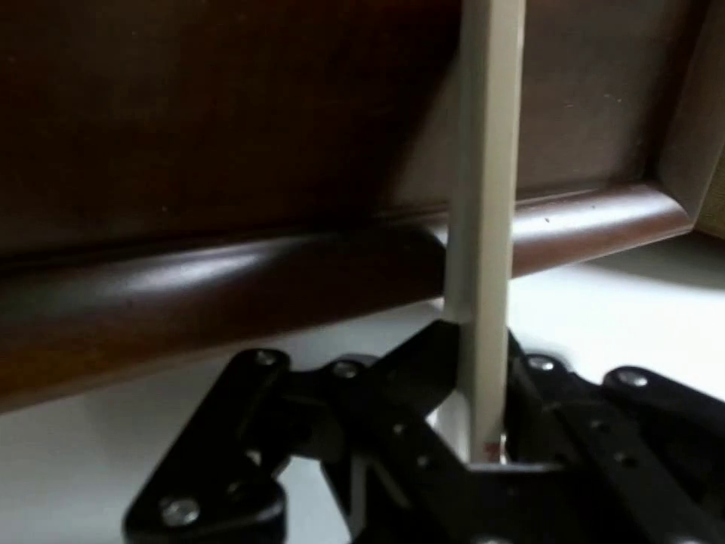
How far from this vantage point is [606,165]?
13.04 inches

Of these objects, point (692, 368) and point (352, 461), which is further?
point (692, 368)

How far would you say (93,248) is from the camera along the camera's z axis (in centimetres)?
17.6

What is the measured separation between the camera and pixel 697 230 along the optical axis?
59.8 cm

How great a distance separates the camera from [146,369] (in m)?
0.17

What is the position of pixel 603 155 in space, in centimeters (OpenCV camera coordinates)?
(14.0, -6.8, 32.5)

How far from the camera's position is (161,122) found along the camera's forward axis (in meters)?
0.17

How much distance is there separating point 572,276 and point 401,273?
336 mm

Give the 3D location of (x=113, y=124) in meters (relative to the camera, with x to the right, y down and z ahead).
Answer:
(-0.074, -0.044, 0.165)

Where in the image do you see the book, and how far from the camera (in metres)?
(492, 165), 0.130 metres

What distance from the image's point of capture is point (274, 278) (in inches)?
7.89

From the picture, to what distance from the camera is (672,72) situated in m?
0.33

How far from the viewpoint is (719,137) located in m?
0.34

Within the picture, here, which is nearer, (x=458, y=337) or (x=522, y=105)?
(x=458, y=337)

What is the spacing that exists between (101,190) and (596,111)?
10.01 inches

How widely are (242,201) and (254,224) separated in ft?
0.04

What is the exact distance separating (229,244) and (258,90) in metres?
0.06

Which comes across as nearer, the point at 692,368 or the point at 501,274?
the point at 501,274
